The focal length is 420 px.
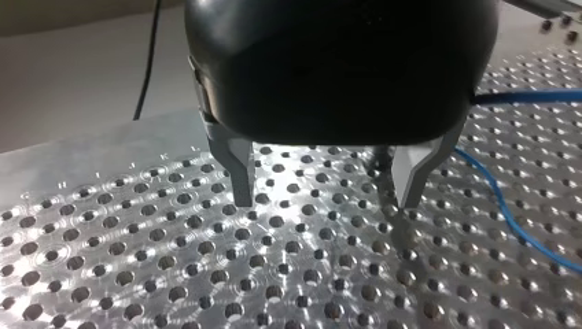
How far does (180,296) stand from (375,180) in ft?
0.425

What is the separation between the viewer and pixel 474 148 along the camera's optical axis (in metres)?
0.276

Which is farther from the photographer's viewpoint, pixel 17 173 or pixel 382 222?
pixel 17 173

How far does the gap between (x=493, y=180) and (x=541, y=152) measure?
5.1 cm

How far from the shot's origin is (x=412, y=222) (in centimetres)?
22.8

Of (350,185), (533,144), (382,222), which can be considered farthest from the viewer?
(533,144)

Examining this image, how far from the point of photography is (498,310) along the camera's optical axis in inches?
7.47

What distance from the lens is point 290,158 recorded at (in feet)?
0.881

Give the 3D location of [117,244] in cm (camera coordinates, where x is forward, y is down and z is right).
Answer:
(21.7, 3.5, -9.2)

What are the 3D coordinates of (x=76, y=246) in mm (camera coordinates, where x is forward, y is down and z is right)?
(215, 35, -113)

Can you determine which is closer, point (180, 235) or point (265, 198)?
point (180, 235)

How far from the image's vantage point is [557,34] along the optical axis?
41.1 centimetres

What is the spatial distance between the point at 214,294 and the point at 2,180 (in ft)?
0.521

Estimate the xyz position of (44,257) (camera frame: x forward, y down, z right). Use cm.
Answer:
(21.0, 4.0, -12.6)

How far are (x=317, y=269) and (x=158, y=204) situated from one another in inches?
3.88

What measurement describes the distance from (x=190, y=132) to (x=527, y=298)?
22.1 centimetres

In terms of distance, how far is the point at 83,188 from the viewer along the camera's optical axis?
24.7 cm

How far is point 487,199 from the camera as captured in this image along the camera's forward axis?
9.53 inches

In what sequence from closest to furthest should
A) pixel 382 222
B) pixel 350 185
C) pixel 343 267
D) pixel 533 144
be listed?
pixel 343 267
pixel 382 222
pixel 350 185
pixel 533 144

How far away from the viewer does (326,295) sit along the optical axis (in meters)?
0.195

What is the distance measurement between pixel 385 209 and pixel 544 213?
8.9 centimetres

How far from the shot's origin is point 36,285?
7.79 inches
